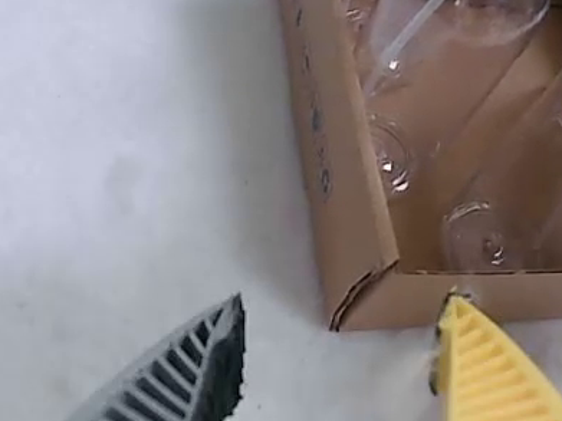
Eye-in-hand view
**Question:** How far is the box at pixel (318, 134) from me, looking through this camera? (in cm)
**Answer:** 22.2 centimeters

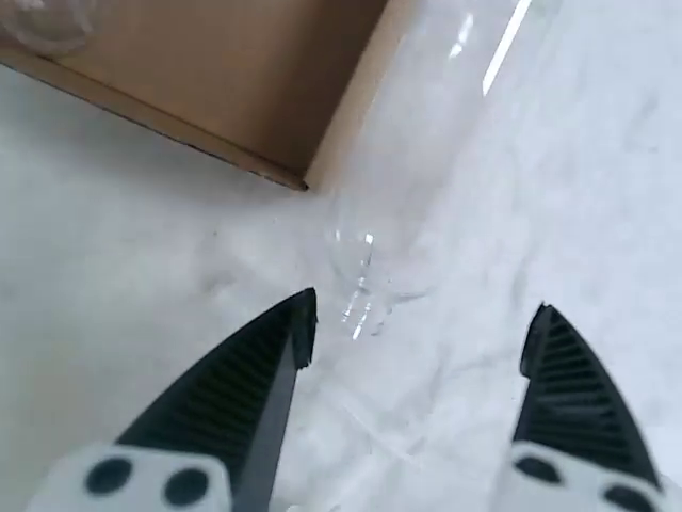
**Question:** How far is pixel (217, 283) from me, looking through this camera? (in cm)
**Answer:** 16.7 centimeters

